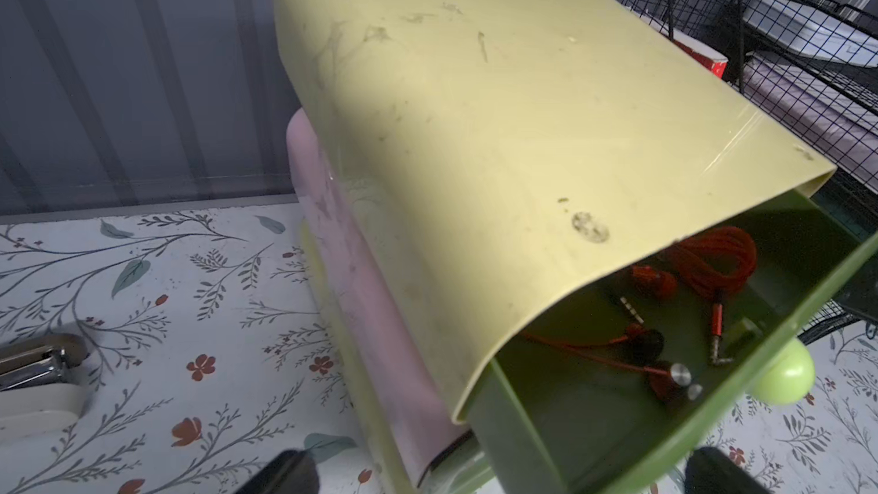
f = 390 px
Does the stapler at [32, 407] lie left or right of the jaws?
Left
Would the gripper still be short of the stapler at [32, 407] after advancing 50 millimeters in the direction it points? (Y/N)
Y
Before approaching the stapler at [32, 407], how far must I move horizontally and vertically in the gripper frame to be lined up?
Left 244 millimeters, then down 76 millimeters
